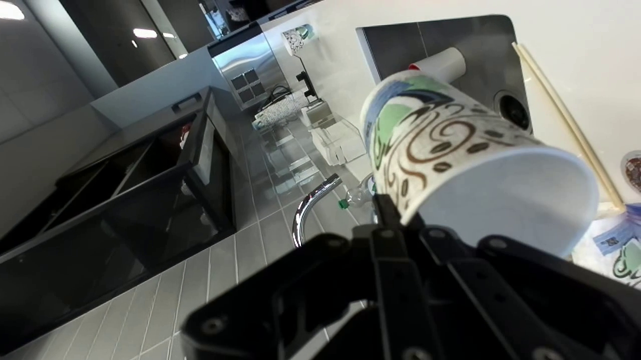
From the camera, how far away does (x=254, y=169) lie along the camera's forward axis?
6.722 ft

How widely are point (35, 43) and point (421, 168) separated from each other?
4183 millimetres

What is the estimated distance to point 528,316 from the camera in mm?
80

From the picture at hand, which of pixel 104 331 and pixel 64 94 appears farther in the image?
pixel 64 94

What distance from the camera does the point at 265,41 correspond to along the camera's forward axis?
3047 mm

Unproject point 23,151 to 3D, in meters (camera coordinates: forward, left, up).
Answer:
(2.118, 1.728, 0.174)

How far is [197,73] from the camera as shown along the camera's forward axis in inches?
126.33

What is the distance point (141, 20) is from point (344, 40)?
5151 mm

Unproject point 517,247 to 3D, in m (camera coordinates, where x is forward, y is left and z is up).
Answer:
(0.118, -0.062, -0.021)

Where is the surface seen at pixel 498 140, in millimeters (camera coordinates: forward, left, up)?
(135, -64, 15)

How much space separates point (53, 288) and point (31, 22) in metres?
3.225

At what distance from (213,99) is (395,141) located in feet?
10.721

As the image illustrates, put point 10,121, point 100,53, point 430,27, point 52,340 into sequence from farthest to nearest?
1. point 100,53
2. point 10,121
3. point 52,340
4. point 430,27

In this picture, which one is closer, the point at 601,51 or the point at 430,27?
the point at 601,51

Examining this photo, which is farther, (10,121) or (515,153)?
(10,121)

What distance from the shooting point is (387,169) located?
0.542 ft

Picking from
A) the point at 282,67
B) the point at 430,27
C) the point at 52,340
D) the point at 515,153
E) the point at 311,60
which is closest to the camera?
the point at 515,153

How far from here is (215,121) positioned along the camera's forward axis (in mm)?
2606

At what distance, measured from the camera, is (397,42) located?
3.166 feet

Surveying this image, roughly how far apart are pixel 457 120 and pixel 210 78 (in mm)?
3369

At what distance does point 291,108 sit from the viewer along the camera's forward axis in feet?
7.813

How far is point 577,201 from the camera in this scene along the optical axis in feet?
0.522

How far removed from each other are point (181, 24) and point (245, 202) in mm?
4507
